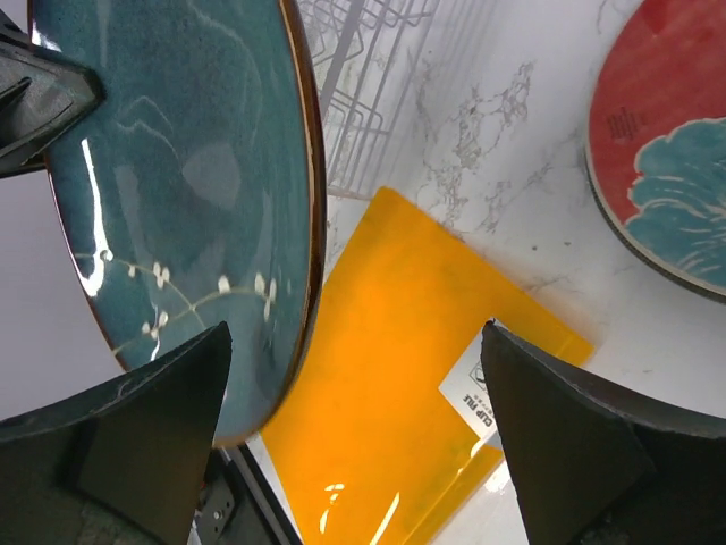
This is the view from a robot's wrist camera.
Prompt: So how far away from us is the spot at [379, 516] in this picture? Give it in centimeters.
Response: 36.9 cm

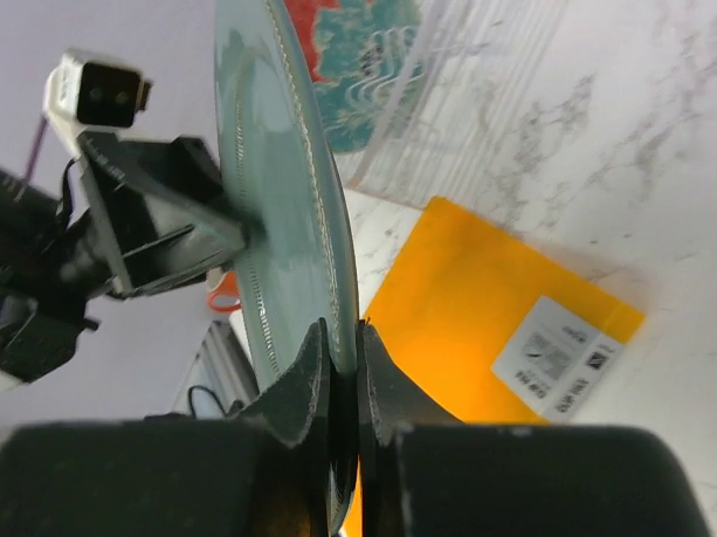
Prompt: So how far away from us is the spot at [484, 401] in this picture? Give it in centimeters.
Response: 36.3 cm

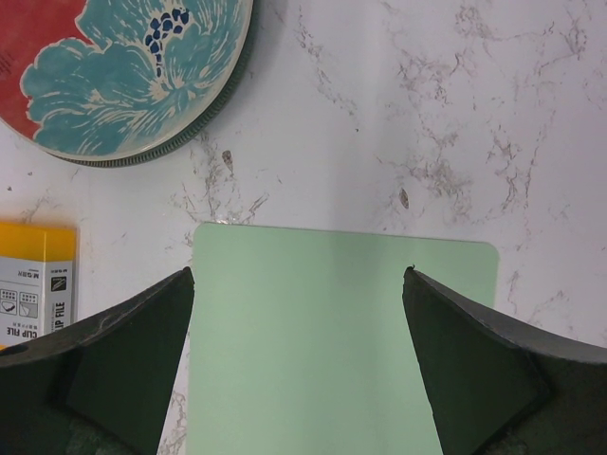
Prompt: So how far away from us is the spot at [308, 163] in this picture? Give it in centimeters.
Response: 26.2 cm

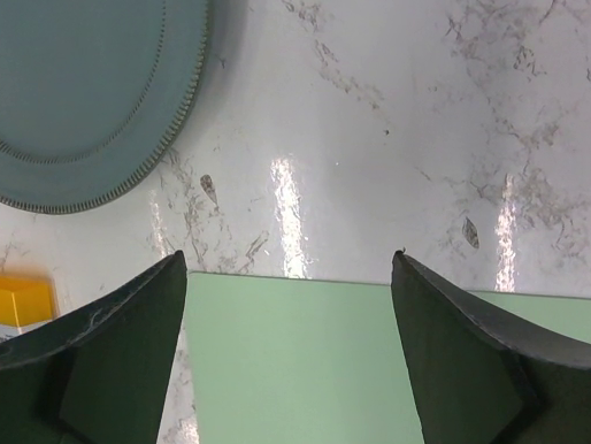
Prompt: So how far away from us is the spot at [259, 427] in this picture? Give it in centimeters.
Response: 25.9 cm

